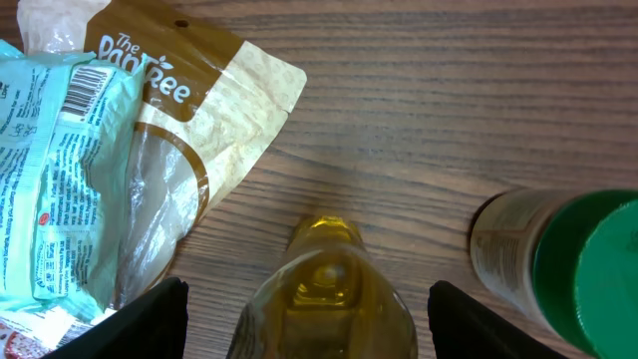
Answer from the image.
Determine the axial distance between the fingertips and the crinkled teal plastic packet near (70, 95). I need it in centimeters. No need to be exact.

7 cm

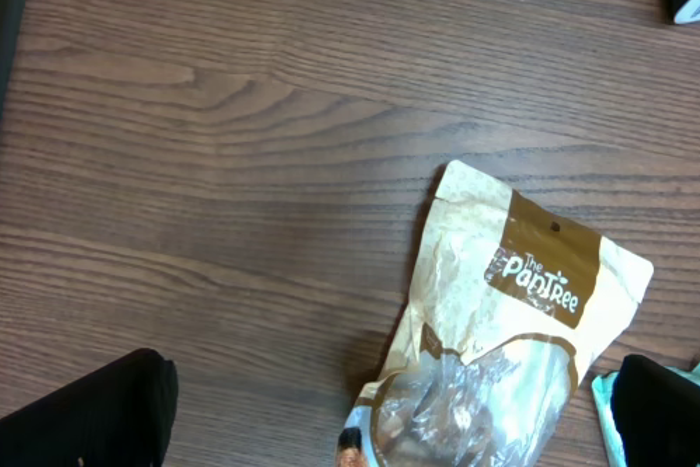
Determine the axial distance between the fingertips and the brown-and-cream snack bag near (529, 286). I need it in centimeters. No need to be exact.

14 cm

